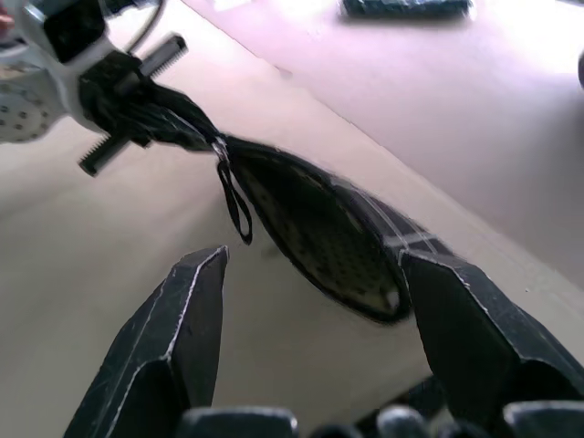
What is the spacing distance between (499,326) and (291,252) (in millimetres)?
155

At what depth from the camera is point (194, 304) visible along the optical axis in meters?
0.071

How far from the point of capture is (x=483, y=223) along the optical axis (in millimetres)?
270

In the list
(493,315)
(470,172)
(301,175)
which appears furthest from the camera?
(470,172)

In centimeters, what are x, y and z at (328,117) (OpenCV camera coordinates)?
(4.2, -10.4, 36.7)

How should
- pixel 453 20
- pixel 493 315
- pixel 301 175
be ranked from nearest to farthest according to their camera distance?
pixel 493 315, pixel 301 175, pixel 453 20

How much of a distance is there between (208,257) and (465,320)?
5.7cm

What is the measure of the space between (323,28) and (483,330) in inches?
19.71

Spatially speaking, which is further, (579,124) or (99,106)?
(579,124)

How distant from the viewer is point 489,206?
0.914ft

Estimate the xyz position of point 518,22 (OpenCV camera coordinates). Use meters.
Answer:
(0.288, -0.245, 0.442)

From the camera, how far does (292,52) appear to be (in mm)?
453

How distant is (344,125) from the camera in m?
0.356

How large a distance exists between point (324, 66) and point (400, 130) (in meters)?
0.142

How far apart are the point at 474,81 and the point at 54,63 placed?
38.2 cm

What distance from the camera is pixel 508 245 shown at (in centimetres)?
25.6

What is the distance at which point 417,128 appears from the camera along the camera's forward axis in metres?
0.343

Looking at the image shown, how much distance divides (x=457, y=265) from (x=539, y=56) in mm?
443

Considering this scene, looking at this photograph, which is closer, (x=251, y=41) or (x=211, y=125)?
(x=211, y=125)

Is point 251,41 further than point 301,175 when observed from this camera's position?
Yes

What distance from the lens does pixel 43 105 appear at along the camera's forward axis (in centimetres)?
27.9

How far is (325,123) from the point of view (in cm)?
36.1

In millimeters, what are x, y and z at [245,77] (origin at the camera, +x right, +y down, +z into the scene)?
(-51, -170, 429)
